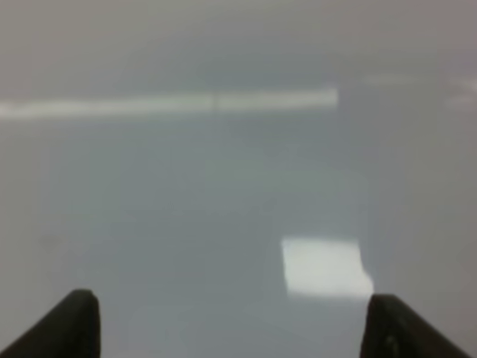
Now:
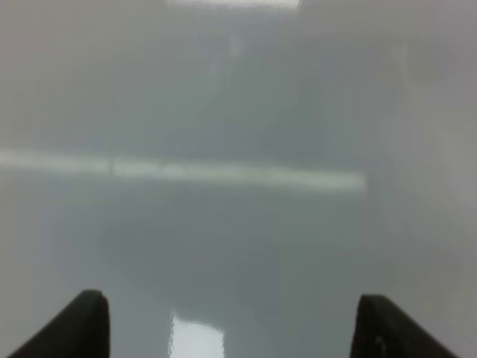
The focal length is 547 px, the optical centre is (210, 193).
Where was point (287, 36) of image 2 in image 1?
[444, 318]
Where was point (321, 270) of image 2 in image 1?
out of view
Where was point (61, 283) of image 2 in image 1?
out of view
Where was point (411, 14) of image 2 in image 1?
out of view
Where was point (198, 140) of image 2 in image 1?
out of view
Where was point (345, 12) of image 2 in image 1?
out of view
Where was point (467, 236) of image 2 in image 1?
out of view
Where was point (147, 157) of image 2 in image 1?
out of view
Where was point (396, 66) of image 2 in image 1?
out of view
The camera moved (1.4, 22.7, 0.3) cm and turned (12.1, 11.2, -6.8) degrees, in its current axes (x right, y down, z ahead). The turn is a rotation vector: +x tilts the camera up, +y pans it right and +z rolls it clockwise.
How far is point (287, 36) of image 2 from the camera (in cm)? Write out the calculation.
Same point in image 1: (444, 318)
Lens distortion: small
With the camera's turn undone = (444, 318) rotated by (-12.1, -11.2, 6.8) degrees = (315, 458)
Shift in y = 458 - 36 = 422 px
Pixels from centre = 458 - 193 = 265 px
Depth = (focal length * move down - pixels from centre * move ahead) / shift = (547 * 22.7 - 265 * 0.3) / 422 = (12416.9 - 79.5) / 422 = 12337.4 / 422 = 29.2 cm
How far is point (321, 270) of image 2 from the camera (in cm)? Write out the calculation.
Same point in image 1: out of view, so can't triangulate
Depth by eye ≈ 27.8 cm
